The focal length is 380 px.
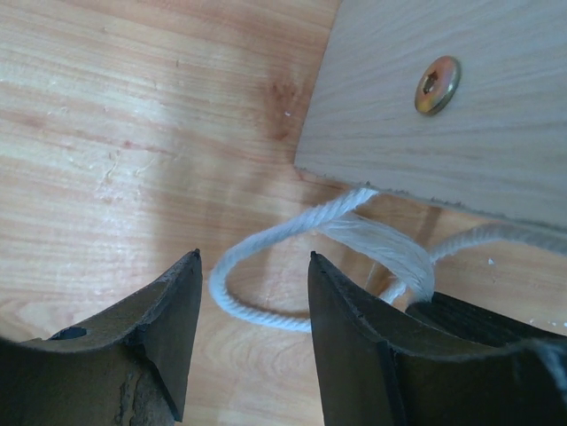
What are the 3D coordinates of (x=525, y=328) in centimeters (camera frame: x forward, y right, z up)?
(12.6, 7.7, -3.7)

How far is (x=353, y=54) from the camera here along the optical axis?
0.133 metres

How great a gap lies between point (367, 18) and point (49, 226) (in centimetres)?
14.8

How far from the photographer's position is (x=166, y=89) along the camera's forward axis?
157mm

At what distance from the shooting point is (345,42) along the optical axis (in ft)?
0.481

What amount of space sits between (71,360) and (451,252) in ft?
0.633

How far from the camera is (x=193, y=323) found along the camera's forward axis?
0.407ft

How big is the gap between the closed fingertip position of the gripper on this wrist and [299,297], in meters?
0.049

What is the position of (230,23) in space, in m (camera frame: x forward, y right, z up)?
(0.159, -0.022, 0.079)

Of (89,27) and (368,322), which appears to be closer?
(368,322)

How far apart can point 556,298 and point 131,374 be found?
0.243 m

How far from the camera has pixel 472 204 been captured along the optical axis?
6.3cm

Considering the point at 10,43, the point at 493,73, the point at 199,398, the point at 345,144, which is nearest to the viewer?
the point at 493,73

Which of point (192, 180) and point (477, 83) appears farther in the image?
point (192, 180)

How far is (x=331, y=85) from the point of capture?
14.7cm

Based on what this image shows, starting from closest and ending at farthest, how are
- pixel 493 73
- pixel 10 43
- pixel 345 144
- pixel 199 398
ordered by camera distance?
pixel 493 73
pixel 345 144
pixel 10 43
pixel 199 398

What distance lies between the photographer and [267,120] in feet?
0.556

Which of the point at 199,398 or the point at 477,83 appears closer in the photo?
the point at 477,83

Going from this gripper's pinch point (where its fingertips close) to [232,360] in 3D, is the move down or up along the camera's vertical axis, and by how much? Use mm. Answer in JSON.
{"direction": "down", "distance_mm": 53}

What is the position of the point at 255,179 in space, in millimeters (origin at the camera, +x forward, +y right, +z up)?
(173, -13, 15)

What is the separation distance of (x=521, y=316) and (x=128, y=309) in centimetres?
21.8

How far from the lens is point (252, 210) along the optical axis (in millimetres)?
175

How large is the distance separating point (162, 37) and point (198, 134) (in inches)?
1.62

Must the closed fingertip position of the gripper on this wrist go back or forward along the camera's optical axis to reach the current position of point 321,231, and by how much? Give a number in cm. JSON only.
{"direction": "forward", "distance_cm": 3.2}

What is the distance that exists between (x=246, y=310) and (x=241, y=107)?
0.093 metres

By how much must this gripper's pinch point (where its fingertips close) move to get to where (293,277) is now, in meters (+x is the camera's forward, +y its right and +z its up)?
(0.036, 0.016, -0.012)

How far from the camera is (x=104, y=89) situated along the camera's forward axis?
15.2cm
